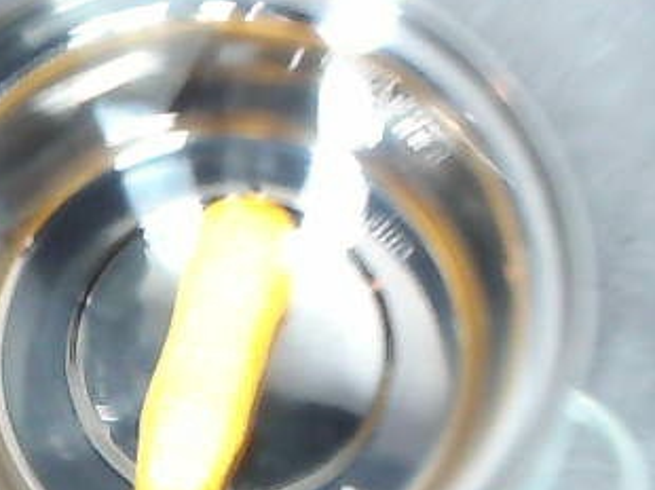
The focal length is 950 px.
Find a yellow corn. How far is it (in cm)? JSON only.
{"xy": [233, 298], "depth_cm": 35.1}
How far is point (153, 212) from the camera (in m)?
0.403
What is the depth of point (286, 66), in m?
0.368
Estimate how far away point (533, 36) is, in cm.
49.6
